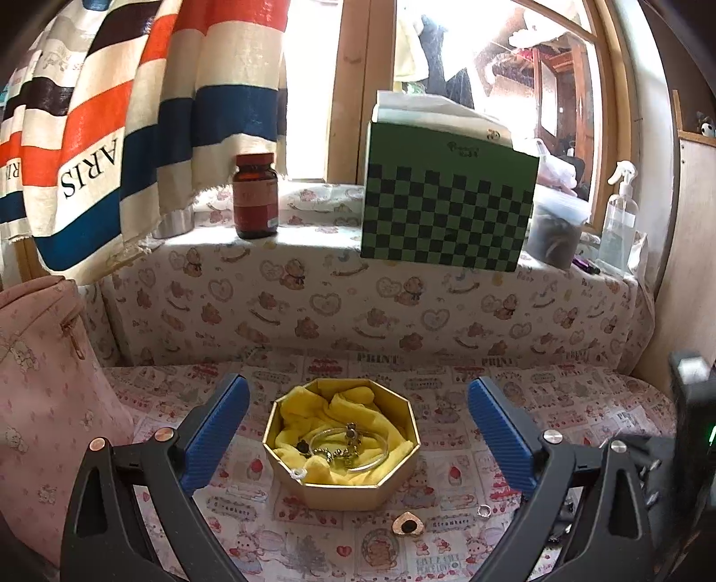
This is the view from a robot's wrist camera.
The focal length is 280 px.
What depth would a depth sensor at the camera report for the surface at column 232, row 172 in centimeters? roughly 26.8 centimeters
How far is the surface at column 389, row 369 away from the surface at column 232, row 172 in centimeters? roughly 29.3 centimeters
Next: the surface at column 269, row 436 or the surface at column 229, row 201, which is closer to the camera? the surface at column 269, row 436
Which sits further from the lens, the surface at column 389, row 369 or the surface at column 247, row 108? the surface at column 389, row 369
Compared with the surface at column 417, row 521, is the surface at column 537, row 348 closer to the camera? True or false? false
